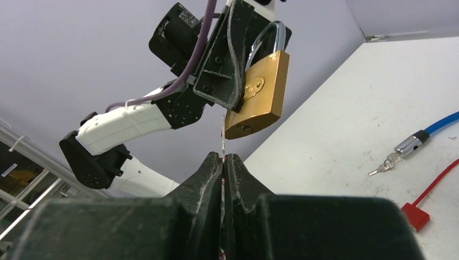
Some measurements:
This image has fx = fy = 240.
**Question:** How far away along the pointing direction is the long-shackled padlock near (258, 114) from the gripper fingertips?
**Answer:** 2.3 cm

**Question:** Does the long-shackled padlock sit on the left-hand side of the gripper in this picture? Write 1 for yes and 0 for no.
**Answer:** 0

